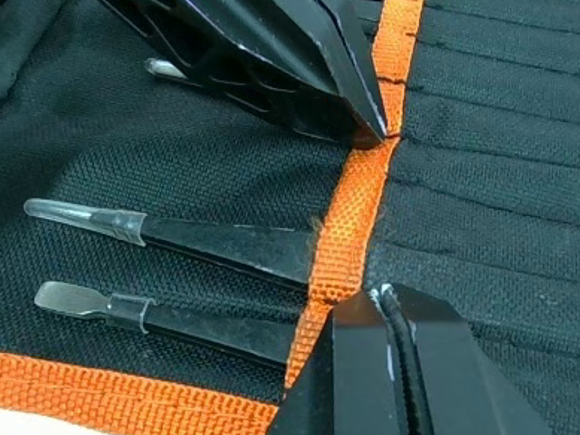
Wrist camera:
- Give the depth of the point at (461, 362) relative to the camera.
1) 0.07m
2) 0.14m
- 1) 0.07m
- Can you tell how far the point at (494, 382) is from the camera?
1) 0.07m
2) 0.04m
- 1) 0.07m
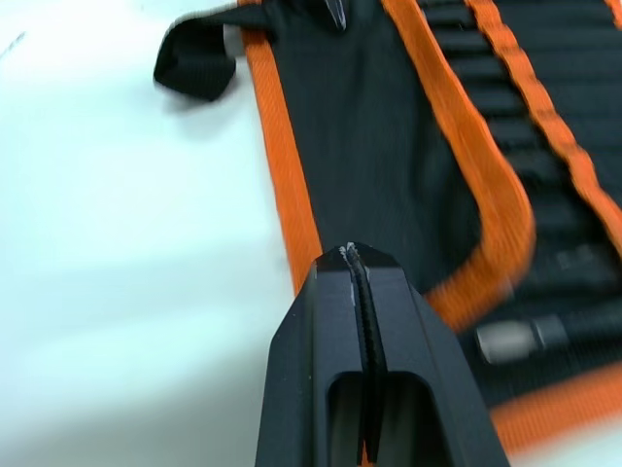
- Give the depth of the point at (237, 138) relative to the camera.
1) 0.14m
2) 0.44m
3) 0.24m
4) 0.79m
- 1) 0.14m
- Can you tell how far the point at (535, 304) is from the camera?
1) 0.06m
2) 0.10m
- 2) 0.10m
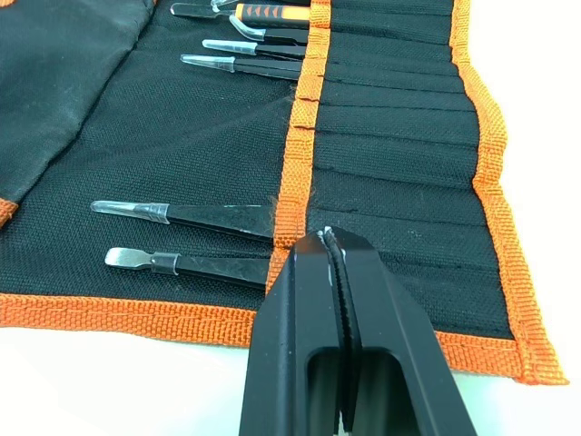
- Give the depth of the point at (23, 405) relative to the camera.
1) 0.17m
2) 0.09m
- 2) 0.09m
- Can you tell how far the point at (152, 87) is from the camera?
1) 0.07m
2) 0.15m
3) 0.01m
4) 0.03m
- 2) 0.15m
